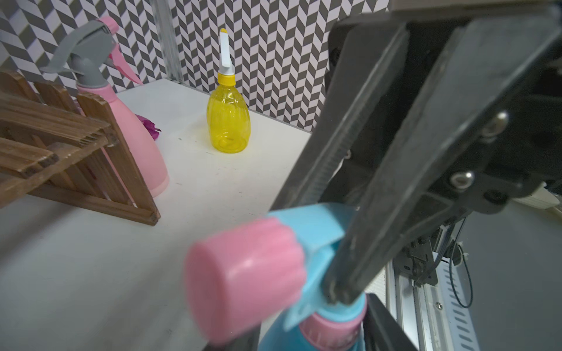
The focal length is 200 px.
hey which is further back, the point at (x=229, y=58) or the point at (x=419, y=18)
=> the point at (x=229, y=58)
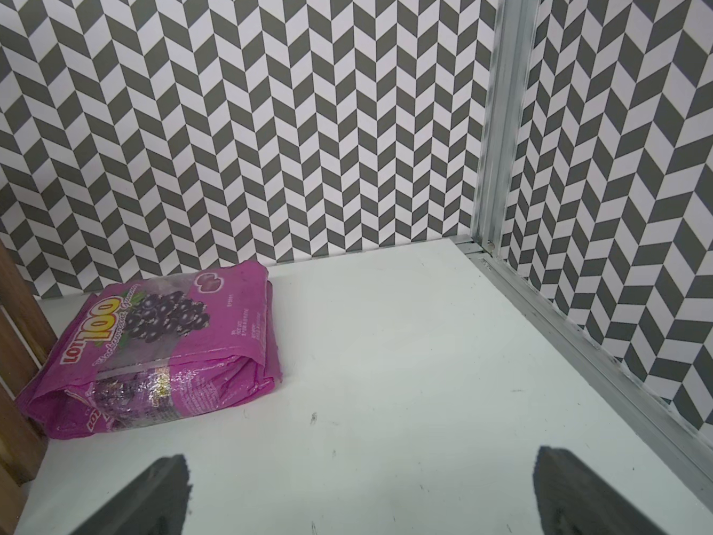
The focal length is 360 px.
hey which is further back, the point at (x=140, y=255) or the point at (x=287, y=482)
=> the point at (x=140, y=255)
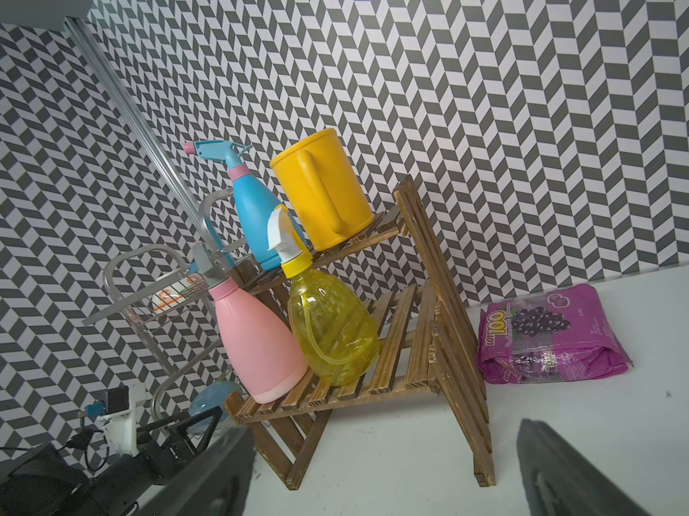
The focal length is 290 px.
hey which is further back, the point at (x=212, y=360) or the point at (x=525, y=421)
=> the point at (x=212, y=360)
